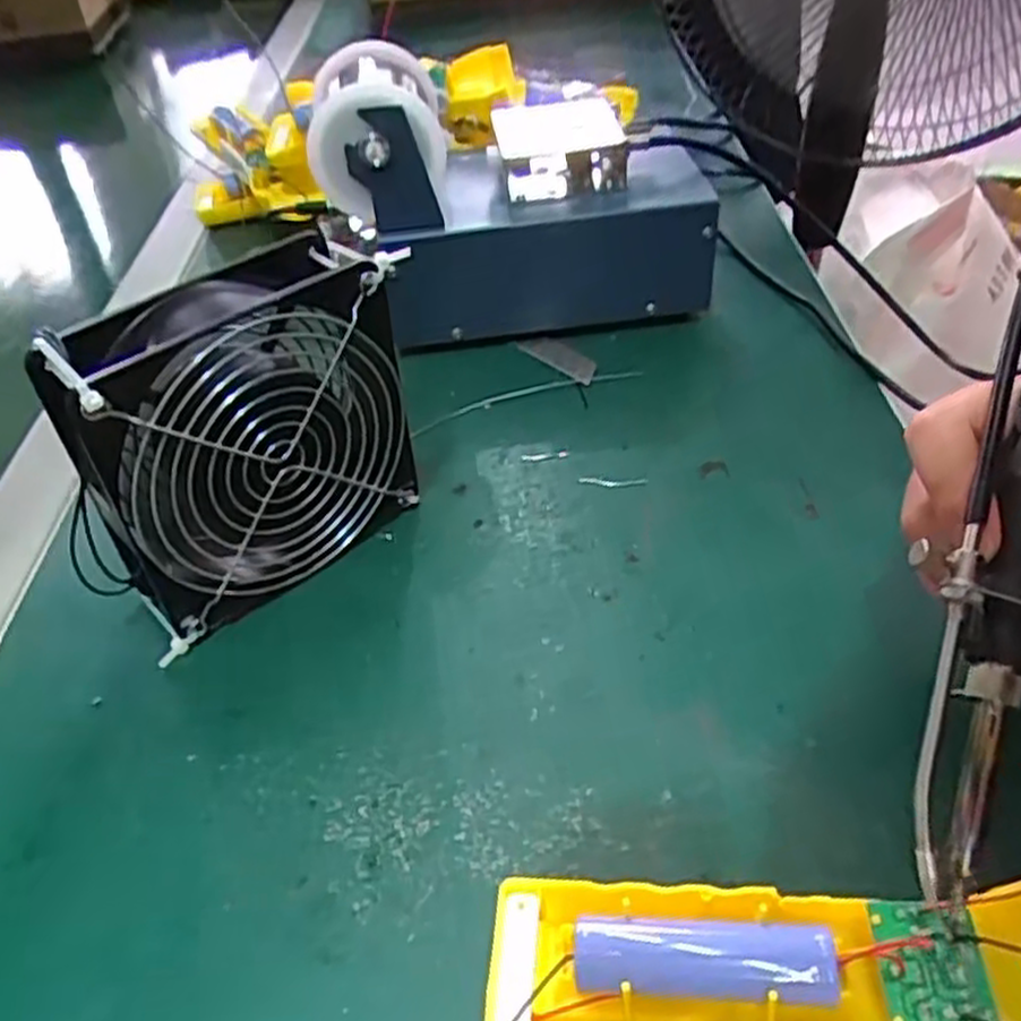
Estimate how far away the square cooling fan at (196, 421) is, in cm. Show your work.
Endpoints: (68, 545), (407, 415)
Actual size ≈ 14.3 cm
Apparent size = √((407 − 68)² + (545 − 415)²) = 363 px
Focal length ≈ 870 px
Depth = focal length × actual size ÷ apparent size = 870 × 14.3 ÷ 363 = 34.3 cm
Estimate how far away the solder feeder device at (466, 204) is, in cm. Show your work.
Endpoints: (325, 195), (717, 195)
Actual size ≈ 22.4 cm
Apparent size = 717 − 325 = 392 px
Depth = focal length × actual size ÷ apparent size = 870 × 22.4 ÷ 392 = 49.7 cm
